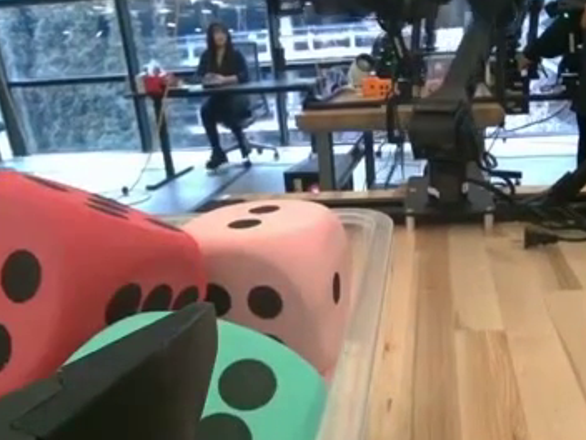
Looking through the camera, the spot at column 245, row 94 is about 176.5 inches away.
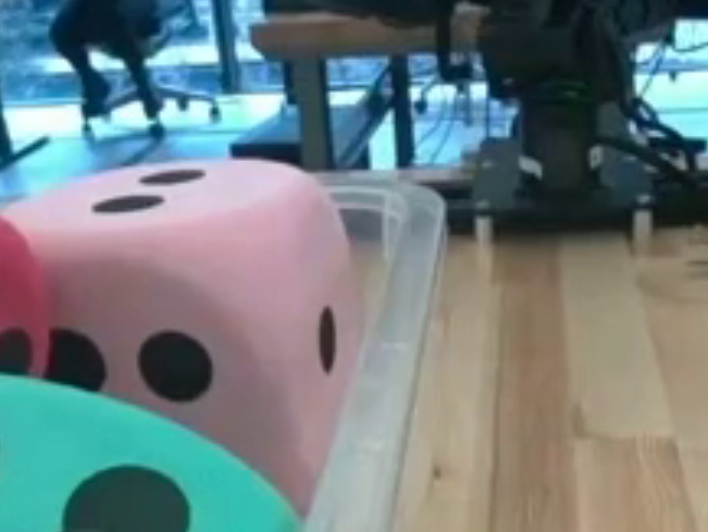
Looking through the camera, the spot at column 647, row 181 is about 28.8 inches away.
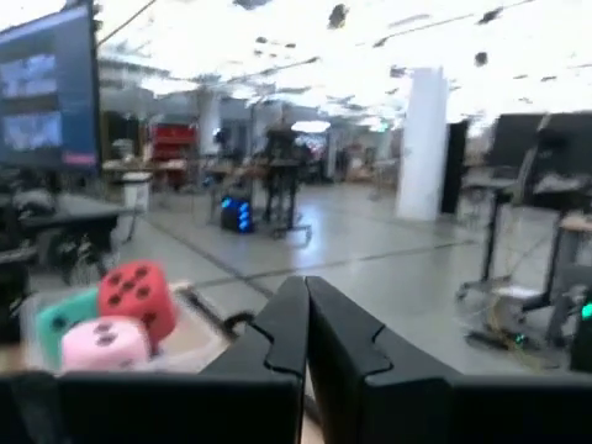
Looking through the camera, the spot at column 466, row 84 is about 237.5 inches away.
